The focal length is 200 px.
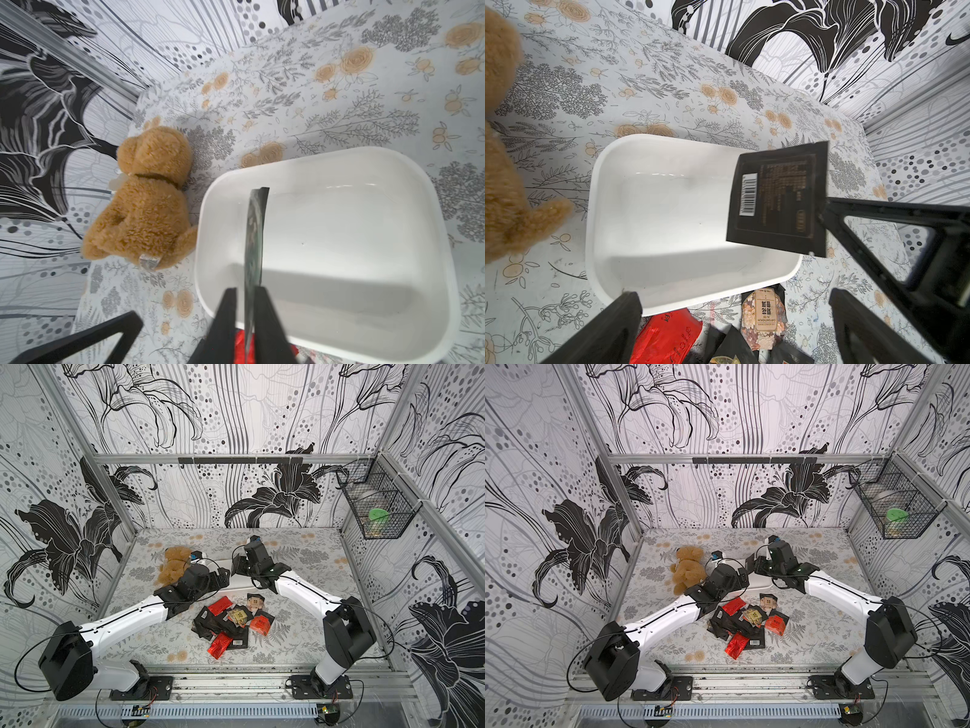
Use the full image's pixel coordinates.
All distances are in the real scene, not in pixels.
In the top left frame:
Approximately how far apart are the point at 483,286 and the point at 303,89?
28.6 cm

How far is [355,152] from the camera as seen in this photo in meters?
0.193

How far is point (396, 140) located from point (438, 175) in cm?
5.2

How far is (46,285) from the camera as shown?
0.513m

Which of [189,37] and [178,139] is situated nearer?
[178,139]

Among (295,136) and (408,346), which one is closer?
(408,346)

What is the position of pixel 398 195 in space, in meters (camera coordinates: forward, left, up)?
(0.208, -0.162, -0.014)

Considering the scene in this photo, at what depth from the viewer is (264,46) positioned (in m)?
0.392

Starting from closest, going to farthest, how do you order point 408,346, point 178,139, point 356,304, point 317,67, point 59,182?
point 408,346
point 356,304
point 317,67
point 178,139
point 59,182

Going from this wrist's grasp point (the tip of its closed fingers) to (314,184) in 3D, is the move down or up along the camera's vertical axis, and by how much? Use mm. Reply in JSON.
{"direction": "up", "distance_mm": 48}

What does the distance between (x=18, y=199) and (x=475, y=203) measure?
30.87 inches

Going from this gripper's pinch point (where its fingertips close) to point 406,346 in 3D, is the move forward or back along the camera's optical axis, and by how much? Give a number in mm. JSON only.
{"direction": "forward", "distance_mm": 54}

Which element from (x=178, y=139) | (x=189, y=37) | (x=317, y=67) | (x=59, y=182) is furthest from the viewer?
(x=59, y=182)

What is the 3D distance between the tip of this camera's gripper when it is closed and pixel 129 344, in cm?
13.4

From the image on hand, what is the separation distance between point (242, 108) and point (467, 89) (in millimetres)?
295

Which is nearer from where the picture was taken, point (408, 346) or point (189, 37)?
point (408, 346)

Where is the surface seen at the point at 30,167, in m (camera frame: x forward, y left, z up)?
(0.488, 0.502, 0.032)

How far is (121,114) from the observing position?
65.5 cm

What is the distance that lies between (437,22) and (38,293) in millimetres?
888

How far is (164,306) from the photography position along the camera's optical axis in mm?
358

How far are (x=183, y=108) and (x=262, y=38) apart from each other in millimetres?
223

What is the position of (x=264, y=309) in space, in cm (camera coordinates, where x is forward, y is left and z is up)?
(7.7, -0.8, -4.5)

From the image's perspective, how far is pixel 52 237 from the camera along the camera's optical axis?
522 millimetres

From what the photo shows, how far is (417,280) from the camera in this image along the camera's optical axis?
18.7 centimetres

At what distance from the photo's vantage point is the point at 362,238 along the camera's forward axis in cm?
22.1

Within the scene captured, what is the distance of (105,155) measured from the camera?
61.8cm

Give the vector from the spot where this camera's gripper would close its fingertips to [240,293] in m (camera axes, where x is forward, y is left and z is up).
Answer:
(0.183, 0.004, -0.091)
